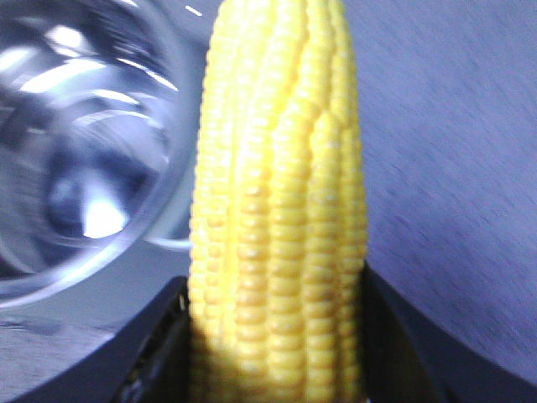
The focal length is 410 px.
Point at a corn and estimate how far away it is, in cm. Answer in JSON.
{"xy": [278, 224], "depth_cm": 9.1}
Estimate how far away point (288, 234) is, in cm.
9.1
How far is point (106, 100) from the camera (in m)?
0.349
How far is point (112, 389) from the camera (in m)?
0.064
